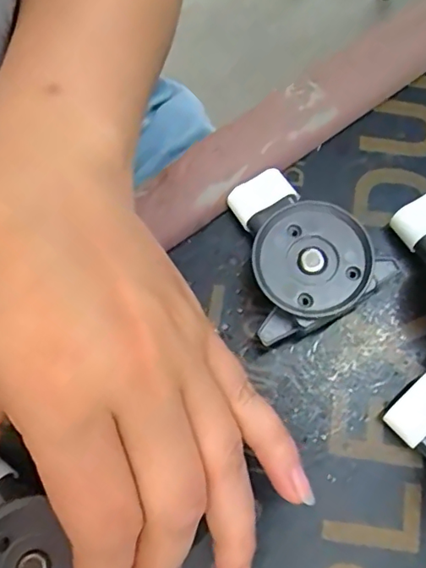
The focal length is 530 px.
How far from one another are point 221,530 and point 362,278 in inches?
3.77

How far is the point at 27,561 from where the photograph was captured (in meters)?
0.17

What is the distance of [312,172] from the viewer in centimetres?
22.7

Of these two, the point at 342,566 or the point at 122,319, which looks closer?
the point at 122,319

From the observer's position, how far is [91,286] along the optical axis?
5.89 inches

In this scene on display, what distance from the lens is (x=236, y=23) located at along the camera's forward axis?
135.9 centimetres

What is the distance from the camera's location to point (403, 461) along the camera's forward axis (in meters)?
0.19

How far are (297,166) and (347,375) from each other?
9.1 centimetres

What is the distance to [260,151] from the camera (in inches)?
8.78

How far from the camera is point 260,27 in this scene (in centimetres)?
130.0

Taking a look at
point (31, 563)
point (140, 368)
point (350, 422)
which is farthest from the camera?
point (350, 422)

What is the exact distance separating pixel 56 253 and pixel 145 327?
0.03m

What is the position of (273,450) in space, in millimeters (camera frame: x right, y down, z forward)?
(19, 51, 161)

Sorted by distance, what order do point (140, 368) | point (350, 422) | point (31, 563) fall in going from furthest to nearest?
point (350, 422), point (31, 563), point (140, 368)

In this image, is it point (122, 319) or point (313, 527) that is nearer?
point (122, 319)

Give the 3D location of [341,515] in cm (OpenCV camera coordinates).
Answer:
(4.8, 8.5, 19.0)

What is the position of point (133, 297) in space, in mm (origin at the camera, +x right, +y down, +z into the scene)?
(-22, 4, 152)

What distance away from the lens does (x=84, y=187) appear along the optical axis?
0.17 metres

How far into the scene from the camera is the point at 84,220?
6.47 inches

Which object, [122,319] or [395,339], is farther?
[395,339]

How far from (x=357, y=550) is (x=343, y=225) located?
118mm

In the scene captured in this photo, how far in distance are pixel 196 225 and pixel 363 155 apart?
0.08 metres

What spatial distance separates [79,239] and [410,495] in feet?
0.49
